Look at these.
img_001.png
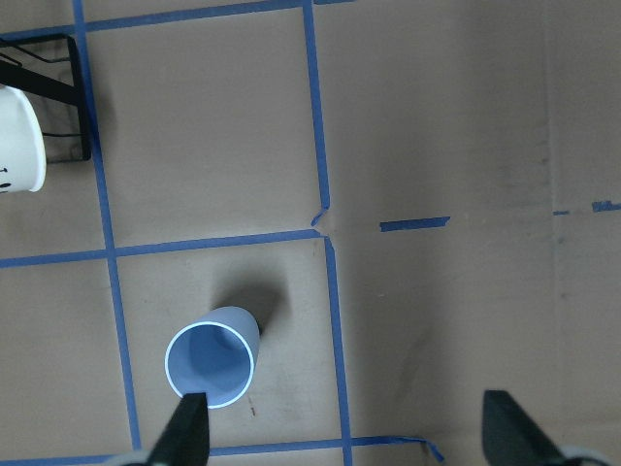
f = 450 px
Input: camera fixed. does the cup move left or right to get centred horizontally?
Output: right
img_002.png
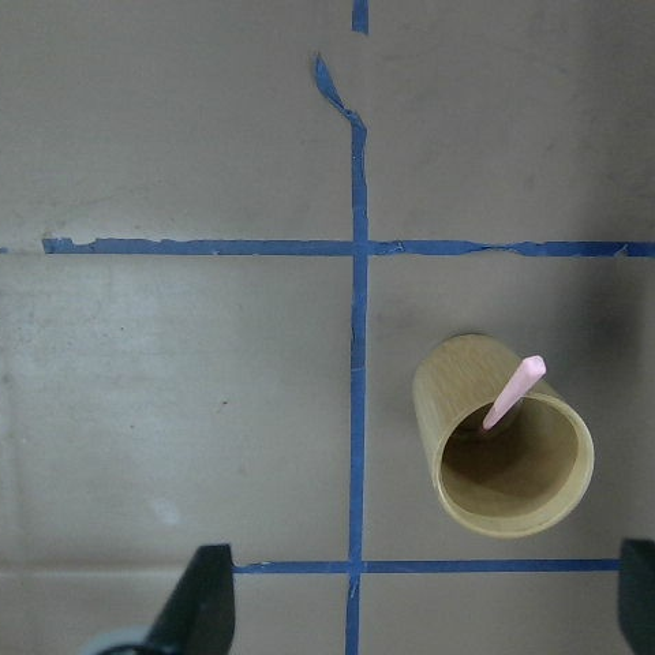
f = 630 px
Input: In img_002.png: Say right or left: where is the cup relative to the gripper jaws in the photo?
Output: right
